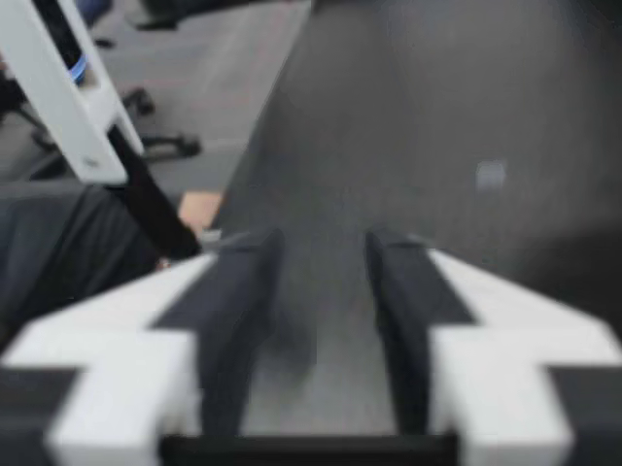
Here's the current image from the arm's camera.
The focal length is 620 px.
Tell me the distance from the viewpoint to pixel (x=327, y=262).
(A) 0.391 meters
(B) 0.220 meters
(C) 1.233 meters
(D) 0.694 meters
A
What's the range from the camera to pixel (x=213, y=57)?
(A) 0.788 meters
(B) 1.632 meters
B
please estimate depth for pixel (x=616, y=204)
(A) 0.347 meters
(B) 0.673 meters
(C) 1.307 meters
A
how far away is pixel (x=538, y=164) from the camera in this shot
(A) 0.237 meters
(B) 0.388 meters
B
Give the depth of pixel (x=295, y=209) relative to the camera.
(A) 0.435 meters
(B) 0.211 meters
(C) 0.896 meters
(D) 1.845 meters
A
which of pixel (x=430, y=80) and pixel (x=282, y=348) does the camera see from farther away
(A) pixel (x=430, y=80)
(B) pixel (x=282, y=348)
A
